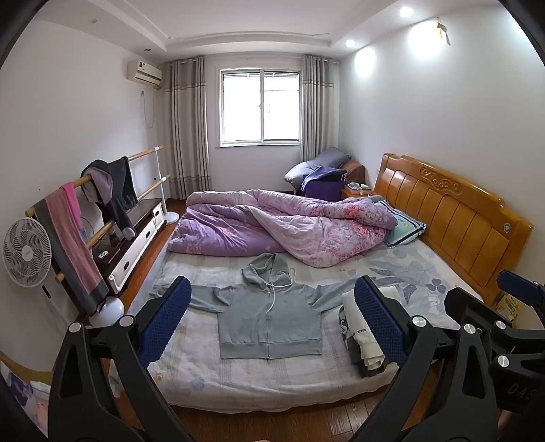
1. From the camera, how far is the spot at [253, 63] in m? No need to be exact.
~2.9 metres
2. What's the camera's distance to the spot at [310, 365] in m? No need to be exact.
~0.7 metres
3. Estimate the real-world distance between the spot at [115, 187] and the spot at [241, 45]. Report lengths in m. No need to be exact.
~2.7 metres
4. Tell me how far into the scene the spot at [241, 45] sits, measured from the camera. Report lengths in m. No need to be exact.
~2.3 metres
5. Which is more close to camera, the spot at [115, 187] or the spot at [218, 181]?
The spot at [115, 187]
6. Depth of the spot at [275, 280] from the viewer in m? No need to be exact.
~1.2 metres
